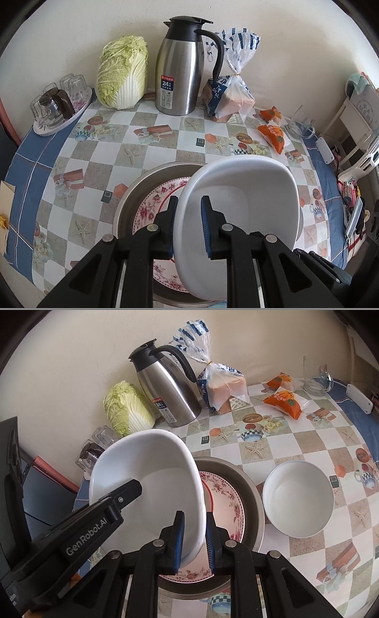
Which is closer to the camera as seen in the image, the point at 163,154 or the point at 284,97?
the point at 163,154

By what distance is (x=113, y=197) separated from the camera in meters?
0.24

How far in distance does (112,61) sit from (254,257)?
38.7cm

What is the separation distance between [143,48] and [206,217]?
359mm

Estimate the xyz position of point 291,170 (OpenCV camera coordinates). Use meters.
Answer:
(0.299, 0.022, 0.346)

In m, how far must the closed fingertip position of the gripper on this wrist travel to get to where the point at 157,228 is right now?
0.06

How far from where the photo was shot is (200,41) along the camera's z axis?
0.25m

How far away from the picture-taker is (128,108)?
38.3cm

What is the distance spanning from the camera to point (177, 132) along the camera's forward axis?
35.2cm

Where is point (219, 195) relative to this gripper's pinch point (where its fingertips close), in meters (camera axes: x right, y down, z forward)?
(0.030, -0.003, 0.005)

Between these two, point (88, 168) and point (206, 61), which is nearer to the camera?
point (88, 168)

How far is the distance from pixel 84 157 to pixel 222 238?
33.5cm

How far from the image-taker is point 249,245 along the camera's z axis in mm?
66

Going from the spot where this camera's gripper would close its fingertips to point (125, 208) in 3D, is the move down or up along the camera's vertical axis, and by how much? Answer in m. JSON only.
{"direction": "down", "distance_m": 0.031}

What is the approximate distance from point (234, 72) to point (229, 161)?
305 millimetres

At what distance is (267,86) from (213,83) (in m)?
0.24

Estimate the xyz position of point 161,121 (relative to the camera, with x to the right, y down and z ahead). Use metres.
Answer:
(-0.074, -0.107, 0.367)

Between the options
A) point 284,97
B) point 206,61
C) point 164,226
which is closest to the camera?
point 164,226

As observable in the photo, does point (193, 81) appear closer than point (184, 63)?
No

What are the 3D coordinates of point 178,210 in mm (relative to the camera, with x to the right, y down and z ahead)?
(-6, 28, 81)

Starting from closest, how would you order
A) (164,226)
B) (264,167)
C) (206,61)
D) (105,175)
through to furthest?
1. (164,226)
2. (264,167)
3. (105,175)
4. (206,61)

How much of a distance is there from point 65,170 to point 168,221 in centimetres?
32.0

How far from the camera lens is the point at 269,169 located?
4.29 inches

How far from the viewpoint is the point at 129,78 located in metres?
0.28

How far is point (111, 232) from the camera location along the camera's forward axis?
207 millimetres

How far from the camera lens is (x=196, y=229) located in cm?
12.7

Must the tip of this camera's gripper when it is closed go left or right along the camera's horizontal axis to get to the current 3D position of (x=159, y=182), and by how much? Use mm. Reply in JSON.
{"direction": "left", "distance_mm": 46}
